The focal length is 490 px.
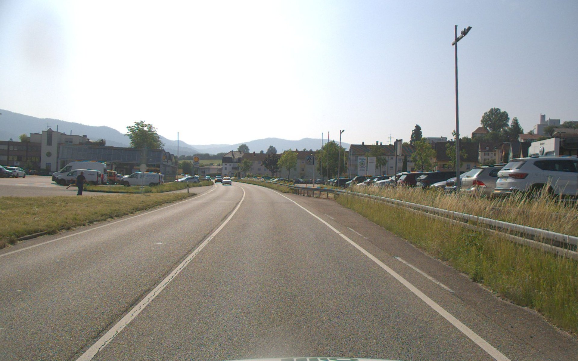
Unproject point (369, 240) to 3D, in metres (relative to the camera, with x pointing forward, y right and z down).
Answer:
(12.57, 1.96, 1.56)

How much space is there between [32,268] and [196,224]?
27.0ft

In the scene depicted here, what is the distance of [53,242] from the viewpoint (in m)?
11.8

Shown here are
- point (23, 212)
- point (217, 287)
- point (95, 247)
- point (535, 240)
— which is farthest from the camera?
point (23, 212)

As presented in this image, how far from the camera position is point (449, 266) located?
29.3ft

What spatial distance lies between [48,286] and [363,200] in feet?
64.8

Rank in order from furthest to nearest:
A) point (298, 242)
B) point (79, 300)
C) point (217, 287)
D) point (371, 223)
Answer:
point (371, 223) → point (298, 242) → point (217, 287) → point (79, 300)

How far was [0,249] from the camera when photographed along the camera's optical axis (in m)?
10.4

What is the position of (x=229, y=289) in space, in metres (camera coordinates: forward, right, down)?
(6.85, -0.90, 1.50)

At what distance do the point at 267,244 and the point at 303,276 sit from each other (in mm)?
3868

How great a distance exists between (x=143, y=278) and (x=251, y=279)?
167 cm

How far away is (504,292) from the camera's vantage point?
6633 millimetres

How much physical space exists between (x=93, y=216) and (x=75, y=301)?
11796 mm

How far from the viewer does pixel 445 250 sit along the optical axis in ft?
32.6

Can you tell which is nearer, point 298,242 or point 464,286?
point 464,286

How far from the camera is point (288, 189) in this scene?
52.5m

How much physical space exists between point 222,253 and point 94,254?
2.59 meters

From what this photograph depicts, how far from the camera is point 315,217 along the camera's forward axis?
1962 cm

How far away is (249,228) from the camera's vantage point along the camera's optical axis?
15.1 m

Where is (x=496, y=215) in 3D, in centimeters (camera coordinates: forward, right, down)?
(976, 407, 73)

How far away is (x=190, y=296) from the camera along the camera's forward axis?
6.44 meters

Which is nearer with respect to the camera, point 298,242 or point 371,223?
point 298,242

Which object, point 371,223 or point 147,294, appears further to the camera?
point 371,223
